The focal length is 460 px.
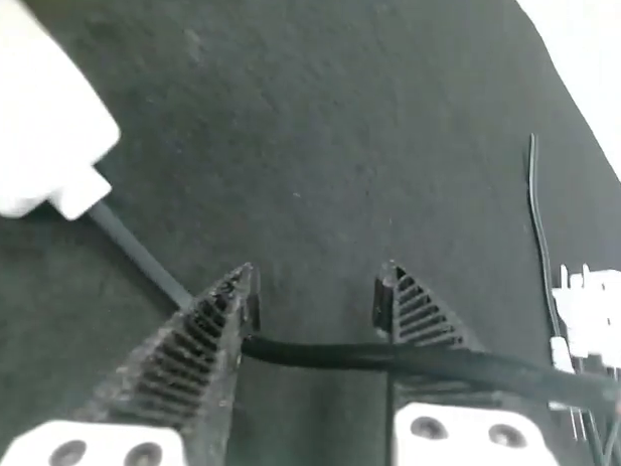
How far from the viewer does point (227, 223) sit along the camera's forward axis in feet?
0.459

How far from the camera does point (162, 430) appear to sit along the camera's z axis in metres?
0.075

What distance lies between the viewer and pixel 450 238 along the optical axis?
223mm

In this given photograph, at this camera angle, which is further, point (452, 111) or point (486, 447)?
point (452, 111)

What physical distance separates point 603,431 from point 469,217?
6.93 inches

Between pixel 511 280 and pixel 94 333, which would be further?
pixel 511 280

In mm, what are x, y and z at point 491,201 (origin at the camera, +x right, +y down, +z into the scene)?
(101, -18, 258)

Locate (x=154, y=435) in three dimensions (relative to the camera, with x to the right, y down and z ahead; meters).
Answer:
(-0.025, 0.032, 0.074)

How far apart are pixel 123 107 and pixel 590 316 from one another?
0.289 m

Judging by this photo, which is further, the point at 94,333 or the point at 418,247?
the point at 418,247

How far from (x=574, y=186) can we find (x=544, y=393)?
1.058 feet

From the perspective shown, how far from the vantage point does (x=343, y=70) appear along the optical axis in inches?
7.49

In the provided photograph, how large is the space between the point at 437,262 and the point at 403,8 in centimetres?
12.8

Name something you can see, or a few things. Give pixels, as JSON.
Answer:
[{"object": "black cord", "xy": [319, 355]}]

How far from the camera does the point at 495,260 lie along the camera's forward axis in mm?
248

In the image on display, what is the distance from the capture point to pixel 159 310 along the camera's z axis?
0.398ft

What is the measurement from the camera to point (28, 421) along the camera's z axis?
98 mm

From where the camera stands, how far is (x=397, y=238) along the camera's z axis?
195 millimetres
